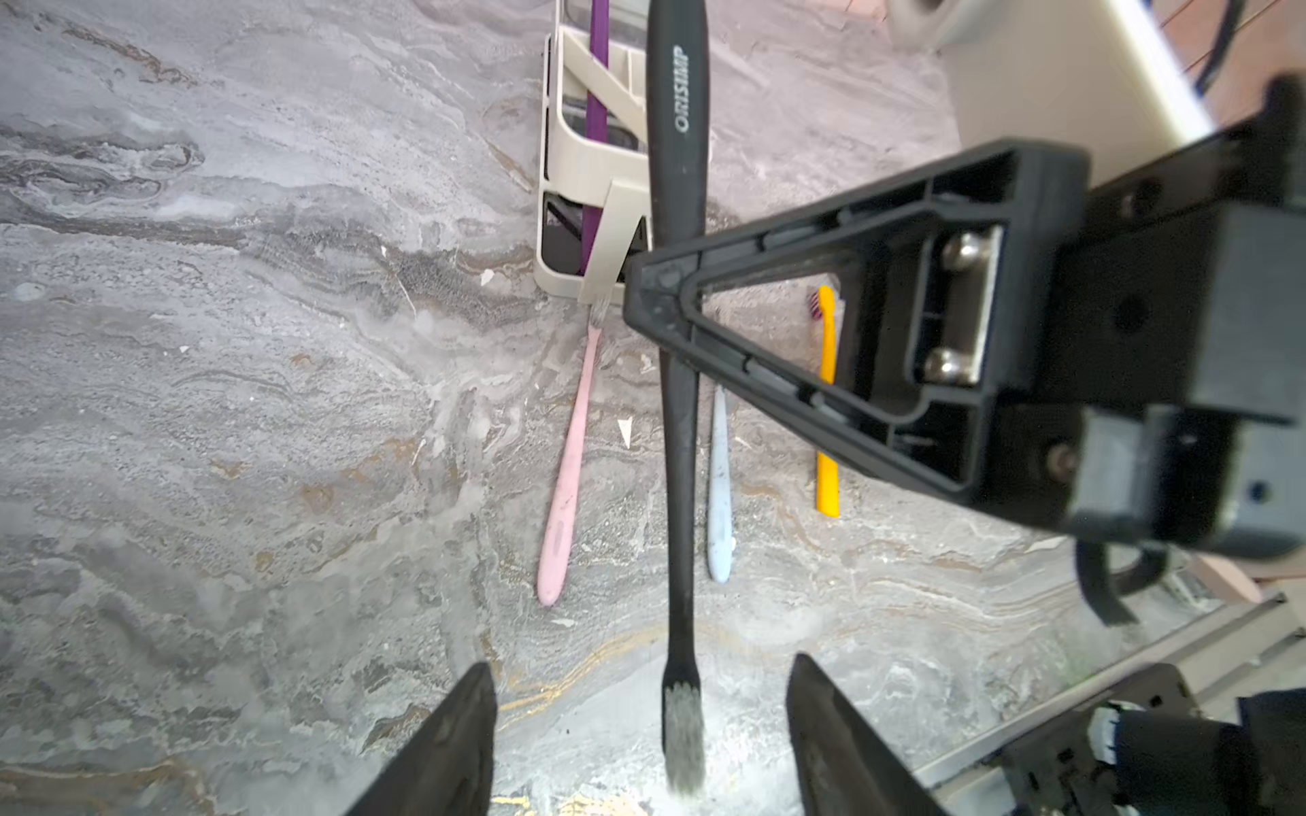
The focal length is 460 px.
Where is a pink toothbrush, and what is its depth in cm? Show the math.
Location: (555, 551)
Opposite edges: (545, 606), (604, 296)
Span in pixels = sqrt((604 - 545)^2 + (606 - 296)^2) = 316 px
Real span ≈ 18.1 cm
Distance from the camera = focal length * real span / span in pixels = 460 * 18.1 / 316 = 26.3 cm
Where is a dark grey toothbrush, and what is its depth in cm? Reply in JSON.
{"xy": [677, 168], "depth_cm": 10.0}
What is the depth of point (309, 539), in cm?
22.4
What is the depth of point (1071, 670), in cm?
33.5
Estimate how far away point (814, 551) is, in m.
0.304
